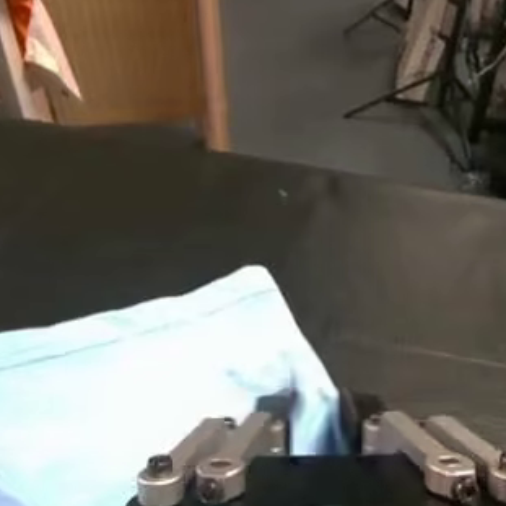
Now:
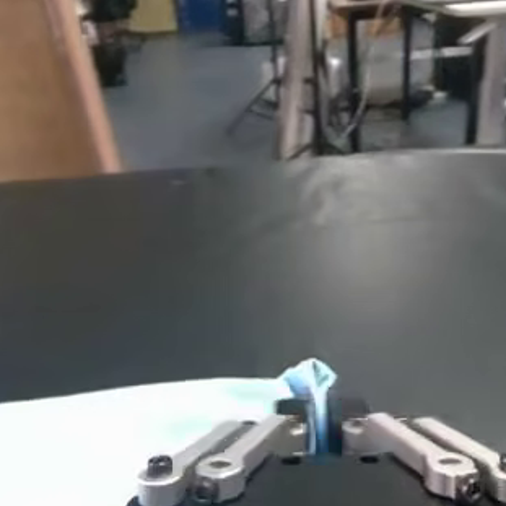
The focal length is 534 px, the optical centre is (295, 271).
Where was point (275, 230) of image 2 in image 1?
[414, 349]
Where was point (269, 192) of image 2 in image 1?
[411, 253]
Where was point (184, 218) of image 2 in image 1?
[281, 273]
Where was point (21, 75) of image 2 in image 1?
out of view
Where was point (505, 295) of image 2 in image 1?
out of view
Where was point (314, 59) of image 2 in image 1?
out of view
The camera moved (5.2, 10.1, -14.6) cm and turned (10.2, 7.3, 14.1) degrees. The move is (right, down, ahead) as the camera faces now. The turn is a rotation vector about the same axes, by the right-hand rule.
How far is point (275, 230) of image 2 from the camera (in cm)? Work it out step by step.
Same point in image 1: (414, 349)
Lens distortion: small
Without the rotation = (414, 349) rotated by (-10.2, -7.3, -14.1) degrees = (375, 422)
Parallax in y = 422 - 230 = 192 px
Pixels from centre = 422 - 271 = 151 px
Depth = (focal length * move down - pixels from centre * move ahead) / parallax = (534 * 10.1 - 151 * (-14.6)) / 192 = (5393.4 - (-2204.6)) / 192 = 7598 / 192 = 39.6 cm
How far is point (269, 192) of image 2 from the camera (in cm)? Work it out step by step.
Same point in image 1: (411, 253)
Lens distortion: small
Without the rotation = (411, 253) rotated by (-10.2, -7.3, -14.1) degrees = (346, 328)
Parallax in y = 328 - 192 = 136 px
Pixels from centre = 328 - 271 = 57 px
Depth = (focal length * move down - pixels from centre * move ahead) / parallax = (534 * 10.1 - 57 * (-14.6)) / 136 = (5393.4 - (-832.2)) / 136 = 6225.6 / 136 = 45.8 cm
